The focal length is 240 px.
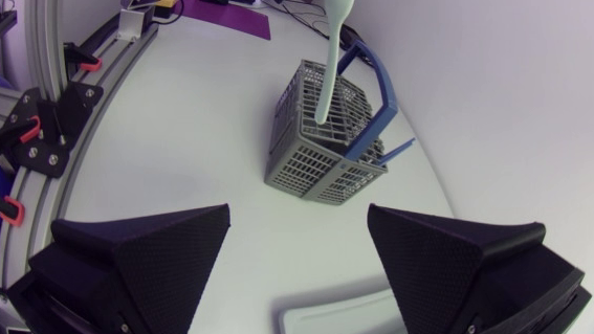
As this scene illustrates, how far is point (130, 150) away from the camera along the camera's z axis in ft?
0.912

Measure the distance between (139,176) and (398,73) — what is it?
1.010 m

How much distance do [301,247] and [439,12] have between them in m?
1.018

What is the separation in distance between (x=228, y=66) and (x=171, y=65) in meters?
0.137

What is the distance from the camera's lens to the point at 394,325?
310mm

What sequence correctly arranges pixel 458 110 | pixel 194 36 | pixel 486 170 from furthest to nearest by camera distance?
pixel 458 110 → pixel 486 170 → pixel 194 36

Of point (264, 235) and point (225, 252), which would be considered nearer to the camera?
point (225, 252)

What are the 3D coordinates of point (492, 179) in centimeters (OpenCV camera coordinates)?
(57.0, 5.0, 52.2)

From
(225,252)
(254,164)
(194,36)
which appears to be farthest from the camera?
(194,36)

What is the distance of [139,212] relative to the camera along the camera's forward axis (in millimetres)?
245

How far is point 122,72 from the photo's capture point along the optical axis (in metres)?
0.304

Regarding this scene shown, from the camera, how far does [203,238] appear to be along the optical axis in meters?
0.087

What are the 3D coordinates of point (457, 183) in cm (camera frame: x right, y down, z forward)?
(50.9, 6.3, 63.6)

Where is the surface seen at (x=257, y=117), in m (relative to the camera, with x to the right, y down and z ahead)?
(-0.076, -0.093, 0.443)

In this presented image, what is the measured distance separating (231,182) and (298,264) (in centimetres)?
15.0

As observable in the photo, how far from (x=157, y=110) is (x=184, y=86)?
0.282 feet

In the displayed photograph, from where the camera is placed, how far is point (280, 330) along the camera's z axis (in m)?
0.226

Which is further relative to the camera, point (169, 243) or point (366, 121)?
point (366, 121)

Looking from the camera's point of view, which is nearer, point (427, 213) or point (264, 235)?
point (264, 235)

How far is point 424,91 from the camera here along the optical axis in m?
0.785

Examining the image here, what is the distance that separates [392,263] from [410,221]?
2.3 cm

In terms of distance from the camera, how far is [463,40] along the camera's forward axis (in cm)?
61.3

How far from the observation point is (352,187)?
355 mm
